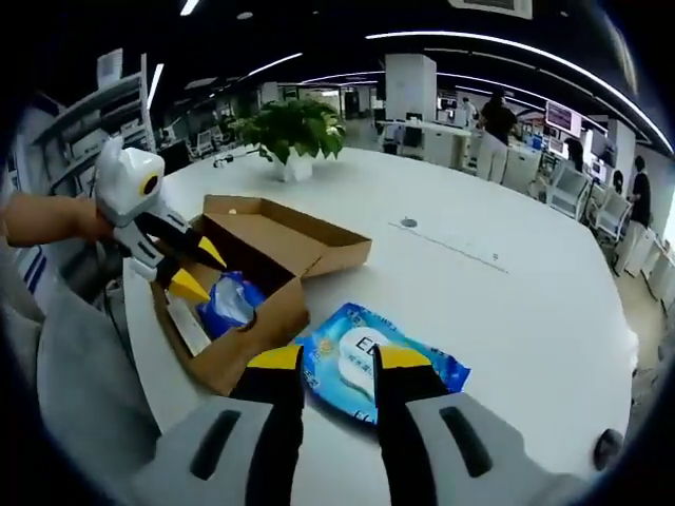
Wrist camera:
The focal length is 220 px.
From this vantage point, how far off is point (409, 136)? 161.2 inches.
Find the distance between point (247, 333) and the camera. 7.7 inches.
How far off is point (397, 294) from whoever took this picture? 12.7 inches.
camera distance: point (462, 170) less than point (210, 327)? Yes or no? No.
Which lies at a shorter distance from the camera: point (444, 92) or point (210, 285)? Point (210, 285).
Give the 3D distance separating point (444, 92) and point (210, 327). 278.1 inches.
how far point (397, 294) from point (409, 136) 185.5 inches.
